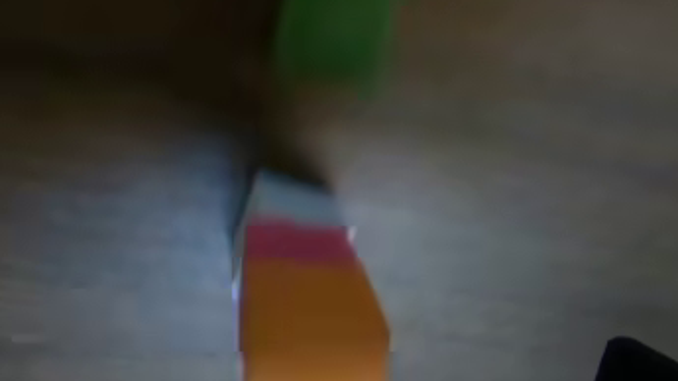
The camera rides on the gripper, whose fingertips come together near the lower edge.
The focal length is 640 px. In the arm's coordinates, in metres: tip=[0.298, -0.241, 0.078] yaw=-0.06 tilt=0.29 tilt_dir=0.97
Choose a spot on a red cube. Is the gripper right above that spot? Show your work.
Red cube: pixel (299, 242)
Where the gripper would land: (274, 327)
Offset right in the image ≈ 0.009 m
Offset up in the image ≈ 0.002 m
Image right, in the arm's axes = (cos(yaw), sin(yaw)) = (cos(-0.06), sin(-0.06)) = (0.998, -0.060)
Image up, in the arm's axes = (-sin(yaw), cos(yaw)) = (0.060, 0.998)
Move = offset right · image right + offset up · image up = 0.009 · (0.998, -0.060) + 0.002 · (0.060, 0.998) = (0.009, 0.001) m
New position = tip + move = (0.298, -0.241) + (0.009, 0.001) = (0.307, -0.240) m
Distance to move = √(0.009² + 0.001²) = 0.009 m
Lined up (within 0.02 m)? 0.009 < 0.02, so yes
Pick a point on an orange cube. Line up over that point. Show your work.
Orange cube: pixel (315, 356)
Where the gripper would land: (274, 327)
Offset right in the image ≈ 0.007 m
Offset up in the image ≈ -0.003 m
Image right, in the arm's axes = (cos(yaw), sin(yaw)) = (cos(-0.06), sin(-0.06)) = (0.998, -0.060)
Image up, in the arm's axes = (-sin(yaw), cos(yaw)) = (0.060, 0.998)
Move = offset right · image right + offset up · image up = 0.007 · (0.998, -0.060) + (-0.003) · (0.060, 0.998) = (0.007, -0.003) m
New position = tip + move = (0.298, -0.241) + (0.007, -0.003) = (0.305, -0.244) m
Distance to move = √(0.007² + (-0.003)²) = 0.008 m
Lined up before moving (within 0.02 m)? 0.008 < 0.02, so yes
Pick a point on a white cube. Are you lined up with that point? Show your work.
White cube: pixel (291, 197)
Where the gripper would land: (274, 327)
Offset right in the image ≈ 0.010 m
Offset up in the image ≈ 0.004 m
Image right, in the arm's axes = (cos(yaw), sin(yaw)) = (cos(-0.06), sin(-0.06)) = (0.998, -0.060)
Image up, in the arm's axes = (-sin(yaw), cos(yaw)) = (0.060, 0.998)
Move = offset right · image right + offset up · image up = 0.010 · (0.998, -0.060) + 0.004 · (0.060, 0.998) = (0.010, 0.003) m
New position = tip + move = (0.298, -0.241) + (0.010, 0.003) = (0.308, -0.238) m
Distance to move = √(0.010² + 0.003²) = 0.010 m
Lined up (within 0.02 m)? 0.010 < 0.02, so yes
